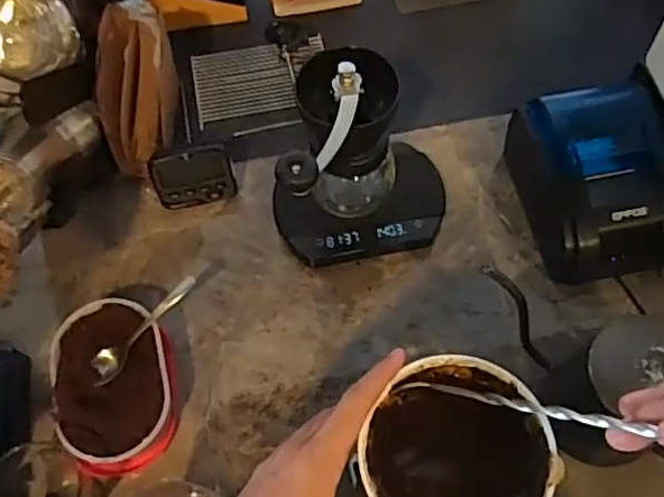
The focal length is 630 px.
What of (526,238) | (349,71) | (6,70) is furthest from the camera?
(526,238)

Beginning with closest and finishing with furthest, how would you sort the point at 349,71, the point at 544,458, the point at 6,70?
the point at 544,458 → the point at 349,71 → the point at 6,70

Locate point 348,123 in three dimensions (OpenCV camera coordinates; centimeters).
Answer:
(1.3, -9.6, 48.5)

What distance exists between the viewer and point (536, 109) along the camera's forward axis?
624 mm

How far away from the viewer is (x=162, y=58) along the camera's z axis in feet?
2.107

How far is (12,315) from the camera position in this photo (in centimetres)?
90.1

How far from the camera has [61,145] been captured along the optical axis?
0.601 meters

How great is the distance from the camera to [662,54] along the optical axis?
0.581 metres

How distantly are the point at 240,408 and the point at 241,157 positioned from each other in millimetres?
278

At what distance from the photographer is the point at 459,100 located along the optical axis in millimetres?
783

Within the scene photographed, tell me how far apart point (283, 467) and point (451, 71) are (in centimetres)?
61.2

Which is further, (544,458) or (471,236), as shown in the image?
(471,236)

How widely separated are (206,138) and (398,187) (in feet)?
0.714

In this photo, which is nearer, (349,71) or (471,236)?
(349,71)

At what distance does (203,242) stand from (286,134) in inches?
6.13

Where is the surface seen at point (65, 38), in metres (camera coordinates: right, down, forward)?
(-0.261, -0.206, 0.625)

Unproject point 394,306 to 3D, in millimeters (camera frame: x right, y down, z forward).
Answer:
(63, 59, 635)

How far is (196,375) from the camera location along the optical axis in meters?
0.611

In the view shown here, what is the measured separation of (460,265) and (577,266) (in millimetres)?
114

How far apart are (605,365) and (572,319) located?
0.159 meters

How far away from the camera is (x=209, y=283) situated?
2.152ft

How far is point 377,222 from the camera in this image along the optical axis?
2.123 ft
